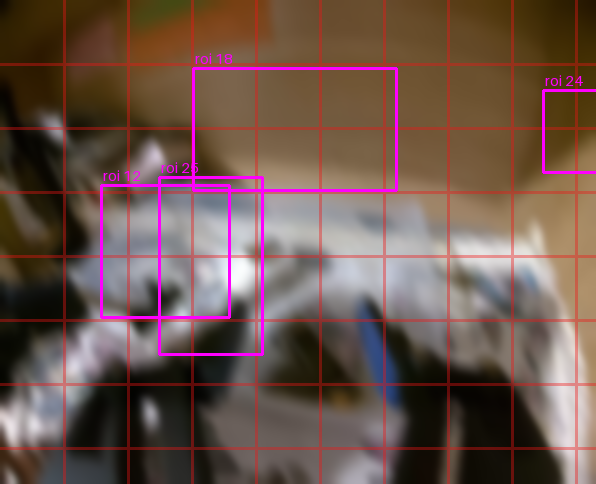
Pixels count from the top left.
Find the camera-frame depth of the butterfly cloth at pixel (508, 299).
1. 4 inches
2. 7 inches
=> 2. 7 inches
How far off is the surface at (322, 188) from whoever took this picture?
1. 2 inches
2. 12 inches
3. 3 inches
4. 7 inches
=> 2. 12 inches
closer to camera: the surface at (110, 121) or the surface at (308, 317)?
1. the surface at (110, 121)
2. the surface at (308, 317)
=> 2. the surface at (308, 317)
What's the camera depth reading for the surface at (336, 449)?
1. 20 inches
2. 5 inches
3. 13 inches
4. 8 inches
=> 2. 5 inches
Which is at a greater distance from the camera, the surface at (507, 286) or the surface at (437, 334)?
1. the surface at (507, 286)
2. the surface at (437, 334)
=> 1. the surface at (507, 286)
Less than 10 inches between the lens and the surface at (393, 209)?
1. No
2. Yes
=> 2. Yes
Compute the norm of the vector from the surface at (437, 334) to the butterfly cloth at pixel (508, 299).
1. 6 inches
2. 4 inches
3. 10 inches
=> 1. 6 inches
